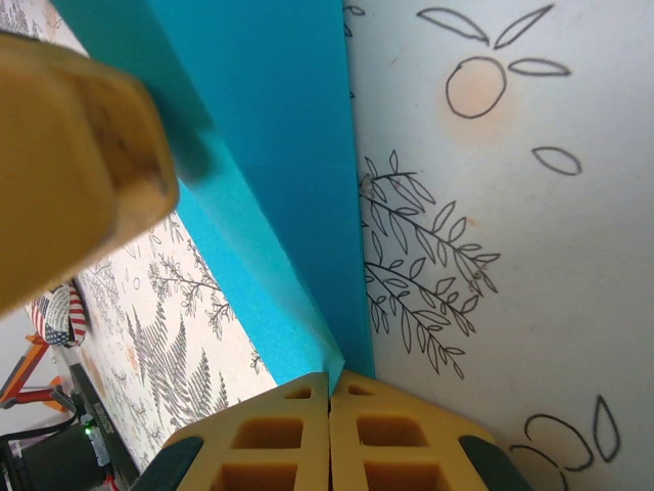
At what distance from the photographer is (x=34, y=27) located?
0.710 ft

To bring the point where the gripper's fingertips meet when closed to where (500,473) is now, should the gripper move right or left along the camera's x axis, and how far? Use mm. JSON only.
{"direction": "right", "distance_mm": 23}

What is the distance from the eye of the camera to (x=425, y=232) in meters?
0.066

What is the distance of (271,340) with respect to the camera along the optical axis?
10.9cm

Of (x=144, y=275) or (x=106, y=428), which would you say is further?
(x=106, y=428)

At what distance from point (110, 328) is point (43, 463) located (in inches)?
7.41

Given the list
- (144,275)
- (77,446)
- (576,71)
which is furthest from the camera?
(77,446)

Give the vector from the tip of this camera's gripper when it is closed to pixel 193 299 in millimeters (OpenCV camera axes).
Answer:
(-50, -14, 54)

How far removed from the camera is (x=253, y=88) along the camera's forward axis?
0.061 meters

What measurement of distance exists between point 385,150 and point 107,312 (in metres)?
0.256

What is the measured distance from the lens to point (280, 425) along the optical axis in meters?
0.072

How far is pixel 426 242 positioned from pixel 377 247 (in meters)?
0.011

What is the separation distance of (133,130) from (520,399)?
0.065 m

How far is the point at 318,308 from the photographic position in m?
0.076

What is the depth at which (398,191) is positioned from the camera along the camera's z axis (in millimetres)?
68

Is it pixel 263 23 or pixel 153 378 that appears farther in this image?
pixel 153 378

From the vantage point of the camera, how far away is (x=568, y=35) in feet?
0.148

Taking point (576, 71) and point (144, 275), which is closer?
point (576, 71)

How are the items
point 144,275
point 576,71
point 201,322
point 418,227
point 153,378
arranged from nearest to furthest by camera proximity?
point 576,71, point 418,227, point 201,322, point 144,275, point 153,378

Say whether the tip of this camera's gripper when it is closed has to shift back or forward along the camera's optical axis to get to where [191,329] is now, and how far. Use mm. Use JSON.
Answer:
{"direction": "forward", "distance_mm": 63}

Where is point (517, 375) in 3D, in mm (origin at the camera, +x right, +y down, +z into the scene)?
(29, 20, 60)

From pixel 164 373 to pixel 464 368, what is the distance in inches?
6.93

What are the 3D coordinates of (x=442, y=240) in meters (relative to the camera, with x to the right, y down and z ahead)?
(0.018, -0.001, 0.064)

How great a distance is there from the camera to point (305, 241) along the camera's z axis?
0.233ft

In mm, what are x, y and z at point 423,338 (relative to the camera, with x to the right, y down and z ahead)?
(17, 17, 72)

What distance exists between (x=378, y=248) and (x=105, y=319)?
0.262 metres

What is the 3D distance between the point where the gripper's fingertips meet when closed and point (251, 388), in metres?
0.046
